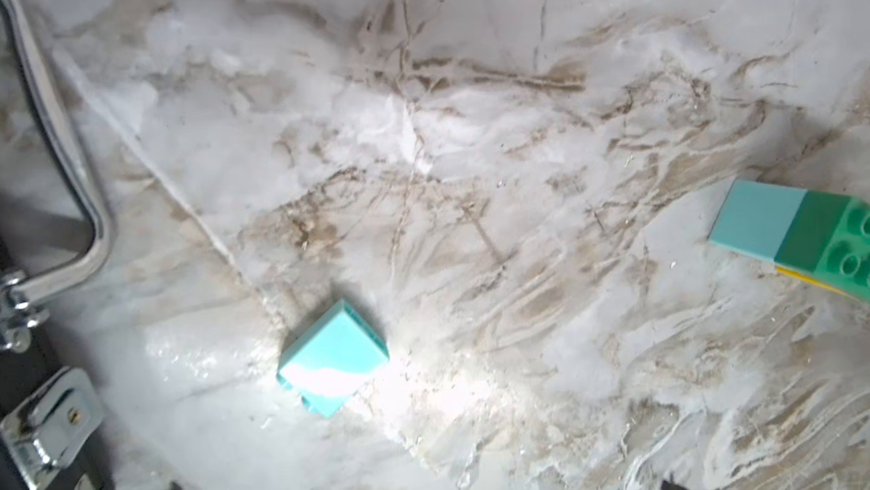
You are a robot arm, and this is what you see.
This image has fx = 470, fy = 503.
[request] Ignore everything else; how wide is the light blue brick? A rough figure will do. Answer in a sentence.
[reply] That'd be about 42 millimetres.
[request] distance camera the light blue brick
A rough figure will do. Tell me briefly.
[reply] 204 millimetres from the camera.
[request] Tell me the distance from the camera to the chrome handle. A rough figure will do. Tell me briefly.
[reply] Estimated at 177 millimetres.
